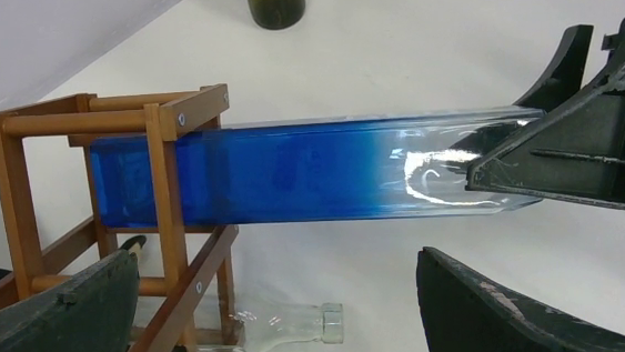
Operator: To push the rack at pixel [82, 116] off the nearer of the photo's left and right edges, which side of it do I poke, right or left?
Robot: right
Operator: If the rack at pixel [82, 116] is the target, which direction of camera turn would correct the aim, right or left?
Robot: left
